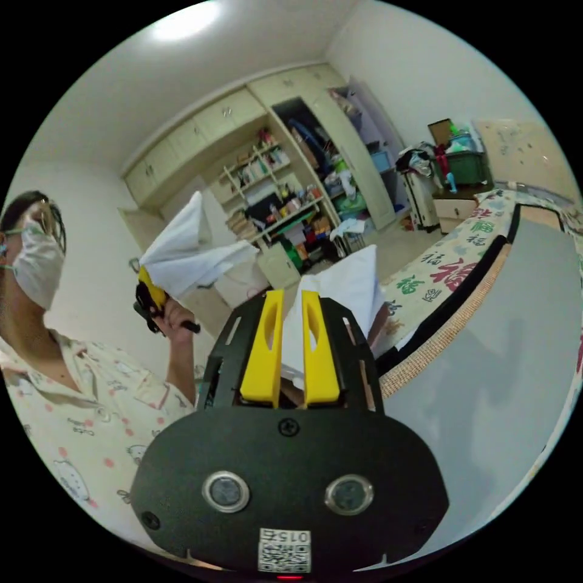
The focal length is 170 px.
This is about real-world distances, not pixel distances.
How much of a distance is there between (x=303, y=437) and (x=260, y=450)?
13 mm

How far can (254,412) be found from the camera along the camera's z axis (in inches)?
1.91

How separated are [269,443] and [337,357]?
0.05 metres

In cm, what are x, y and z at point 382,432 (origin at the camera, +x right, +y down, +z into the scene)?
(3.0, 4.3, 4.0)

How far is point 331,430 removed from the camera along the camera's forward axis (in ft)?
0.14

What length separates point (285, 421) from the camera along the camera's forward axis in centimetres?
4.7

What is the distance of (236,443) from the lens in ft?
0.13

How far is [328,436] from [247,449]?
0.081ft

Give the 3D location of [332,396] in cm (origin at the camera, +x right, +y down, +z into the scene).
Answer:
(1.7, 3.8, 5.9)

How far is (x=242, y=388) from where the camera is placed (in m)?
0.06

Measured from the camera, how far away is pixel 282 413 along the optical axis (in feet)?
0.16

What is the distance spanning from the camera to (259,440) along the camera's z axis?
1.61 inches

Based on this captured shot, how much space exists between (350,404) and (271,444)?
0.03 m

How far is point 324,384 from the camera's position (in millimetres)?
63

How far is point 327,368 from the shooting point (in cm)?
6.9

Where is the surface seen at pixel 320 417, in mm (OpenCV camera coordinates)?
(10, 38, 47)
